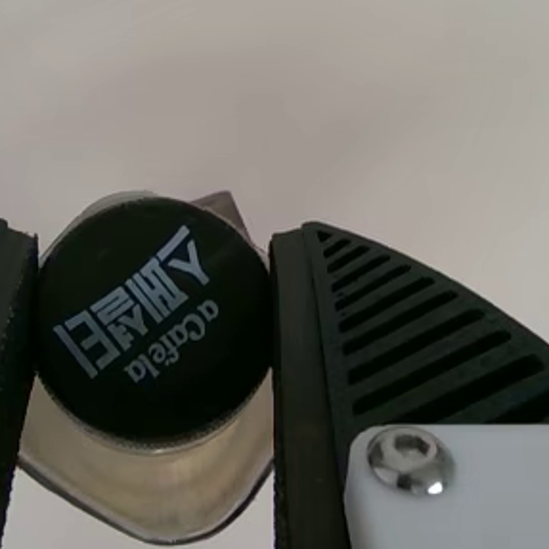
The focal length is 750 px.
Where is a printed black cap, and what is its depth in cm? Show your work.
Location: (155, 293)
Endpoints: (153, 197), (153, 442)
Size in pixels = 442 - 197 = 245 px
Actual size ≈ 3.7 cm
Depth = focal length · actual size / size in pixels = 750 · 3.7 / 245 = 11.3 cm
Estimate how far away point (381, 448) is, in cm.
6.8
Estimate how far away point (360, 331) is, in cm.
9.6
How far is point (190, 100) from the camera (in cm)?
36.1
